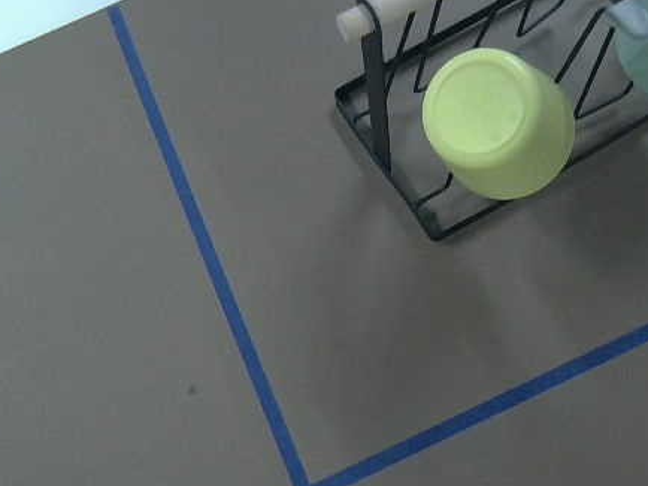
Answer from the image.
1. How much farther from the camera is the spot at pixel (x=120, y=50) than the spot at pixel (x=502, y=438)?
Approximately 0.123m.
2. I'd like the distance from the camera to the spot at pixel (x=618, y=241).
Approximately 0.477m.
3. How far off is the spot at pixel (x=627, y=254) from whoever took this picture?
Approximately 0.473m.
